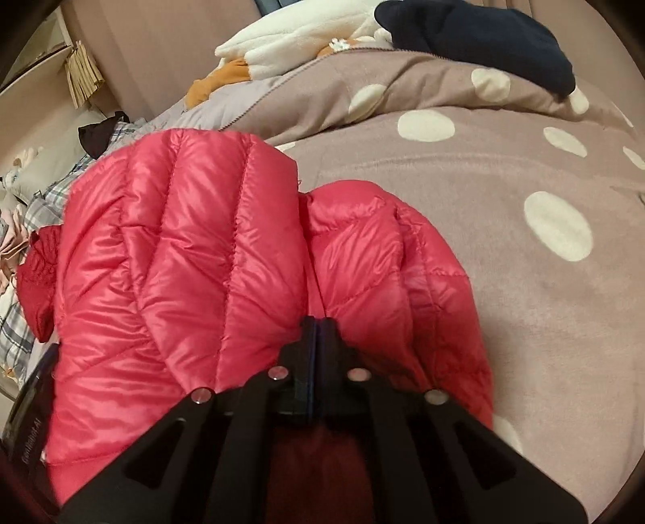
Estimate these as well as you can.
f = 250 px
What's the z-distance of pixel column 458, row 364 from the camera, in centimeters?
8.8 centimeters
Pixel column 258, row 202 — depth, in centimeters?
11.8 centimeters
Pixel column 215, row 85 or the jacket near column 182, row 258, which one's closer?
the jacket near column 182, row 258
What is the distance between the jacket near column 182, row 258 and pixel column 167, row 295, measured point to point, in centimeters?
1.8 centimeters
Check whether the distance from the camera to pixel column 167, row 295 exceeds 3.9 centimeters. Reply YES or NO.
YES
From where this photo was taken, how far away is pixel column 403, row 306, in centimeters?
9.3 centimeters
